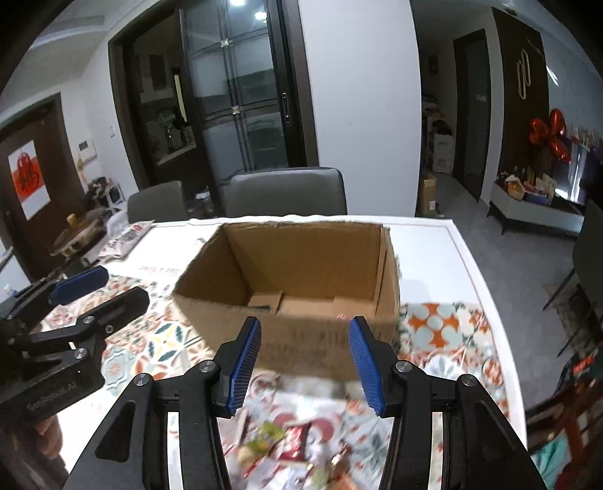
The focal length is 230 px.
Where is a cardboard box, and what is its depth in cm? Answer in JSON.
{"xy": [304, 278], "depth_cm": 35.8}
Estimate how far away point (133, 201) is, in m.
0.810
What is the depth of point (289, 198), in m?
0.661
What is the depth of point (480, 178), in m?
1.962
